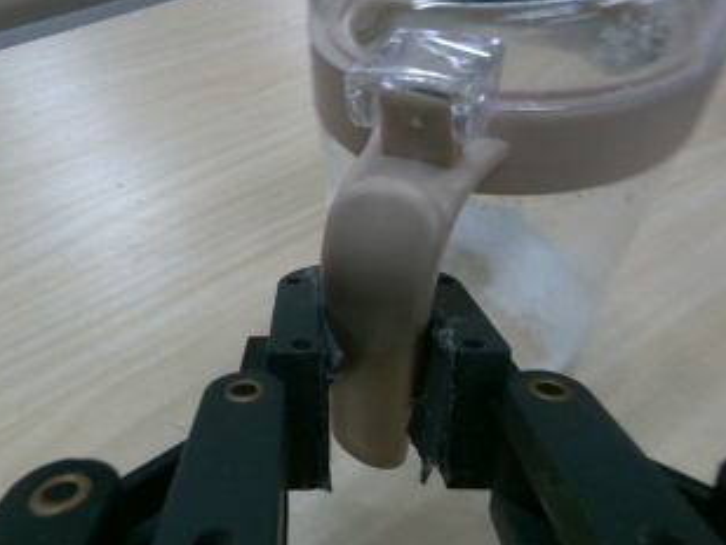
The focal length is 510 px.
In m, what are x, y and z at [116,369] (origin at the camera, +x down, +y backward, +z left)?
(0.031, -0.155, 0.078)

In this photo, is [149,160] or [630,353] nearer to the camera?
[630,353]

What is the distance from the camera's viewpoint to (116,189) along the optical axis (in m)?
0.220

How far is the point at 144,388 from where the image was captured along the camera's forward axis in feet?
0.495

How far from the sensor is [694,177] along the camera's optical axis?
21.7 cm

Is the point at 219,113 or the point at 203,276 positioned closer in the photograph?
the point at 203,276

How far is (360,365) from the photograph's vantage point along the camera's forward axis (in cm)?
8.1

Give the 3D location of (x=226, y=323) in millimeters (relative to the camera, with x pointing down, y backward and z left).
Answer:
(17, -168, 46)

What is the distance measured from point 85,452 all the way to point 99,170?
0.142m

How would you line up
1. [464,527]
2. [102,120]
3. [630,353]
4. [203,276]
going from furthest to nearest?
1. [102,120]
2. [203,276]
3. [630,353]
4. [464,527]

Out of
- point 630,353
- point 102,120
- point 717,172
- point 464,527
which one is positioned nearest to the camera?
point 464,527

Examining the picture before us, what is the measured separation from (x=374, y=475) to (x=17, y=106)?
11.17 inches

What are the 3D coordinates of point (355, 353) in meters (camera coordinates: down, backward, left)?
(0.013, -0.080, 0.001)

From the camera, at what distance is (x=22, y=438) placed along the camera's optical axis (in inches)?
5.47

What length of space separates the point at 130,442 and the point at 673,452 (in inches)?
5.75

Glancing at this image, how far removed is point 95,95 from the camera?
0.282 metres

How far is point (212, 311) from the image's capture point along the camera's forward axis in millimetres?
171

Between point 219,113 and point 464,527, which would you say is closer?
point 464,527

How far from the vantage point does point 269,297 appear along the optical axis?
176 millimetres

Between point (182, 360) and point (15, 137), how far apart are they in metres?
0.183

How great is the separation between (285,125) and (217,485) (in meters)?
0.224

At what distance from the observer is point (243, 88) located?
0.281 metres

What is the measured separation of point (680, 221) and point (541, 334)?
0.294 feet
